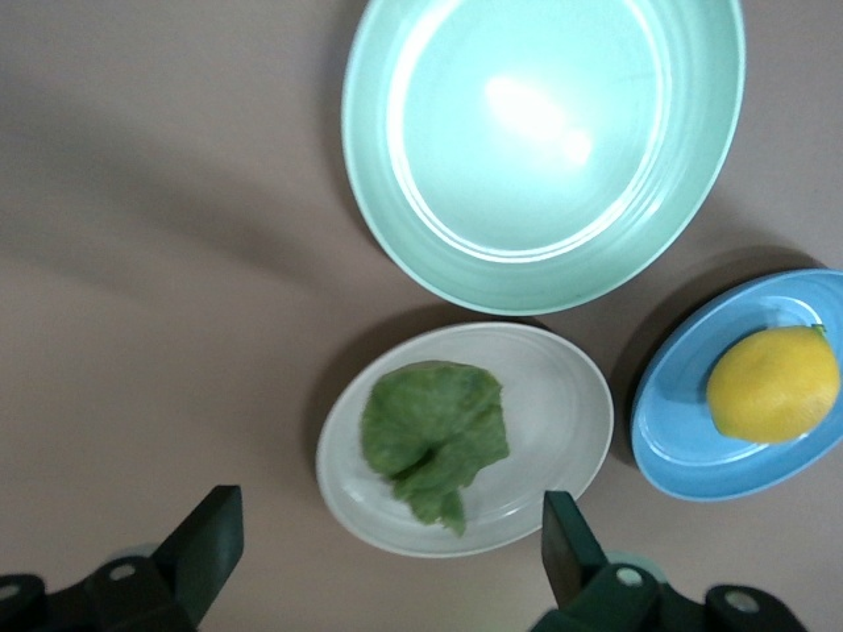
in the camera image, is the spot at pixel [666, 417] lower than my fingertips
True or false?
False.
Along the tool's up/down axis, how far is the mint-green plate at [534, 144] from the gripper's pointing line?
145mm up.
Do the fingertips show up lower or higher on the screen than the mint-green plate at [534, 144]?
Lower.
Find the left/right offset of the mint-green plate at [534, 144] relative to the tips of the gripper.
67mm right.
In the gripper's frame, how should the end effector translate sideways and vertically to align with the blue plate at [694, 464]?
221mm right, 70mm down.
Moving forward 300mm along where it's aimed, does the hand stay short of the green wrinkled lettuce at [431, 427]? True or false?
False.
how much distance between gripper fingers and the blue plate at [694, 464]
Approximately 325mm.
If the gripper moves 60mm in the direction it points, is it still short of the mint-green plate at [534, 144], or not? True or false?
True.
